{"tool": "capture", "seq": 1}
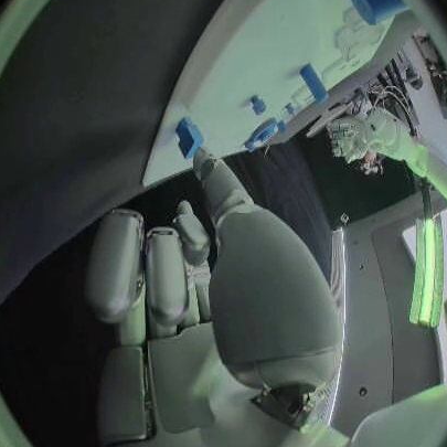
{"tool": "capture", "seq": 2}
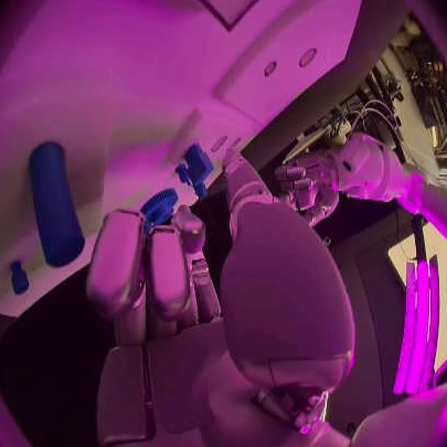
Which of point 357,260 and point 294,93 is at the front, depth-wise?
point 294,93

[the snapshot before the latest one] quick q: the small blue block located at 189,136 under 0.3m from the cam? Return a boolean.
True

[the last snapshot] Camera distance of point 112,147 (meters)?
0.071

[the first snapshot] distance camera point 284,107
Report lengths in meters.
0.246

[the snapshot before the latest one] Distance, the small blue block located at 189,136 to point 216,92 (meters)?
0.037

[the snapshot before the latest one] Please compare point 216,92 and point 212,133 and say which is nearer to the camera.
point 216,92

